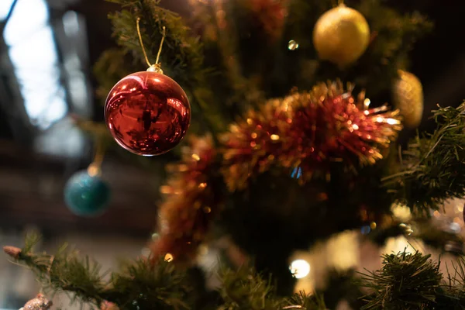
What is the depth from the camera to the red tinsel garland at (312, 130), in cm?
45.6
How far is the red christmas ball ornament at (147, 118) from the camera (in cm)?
35.6
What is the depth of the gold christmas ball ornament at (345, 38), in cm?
51.0
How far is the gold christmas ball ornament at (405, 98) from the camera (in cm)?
55.3
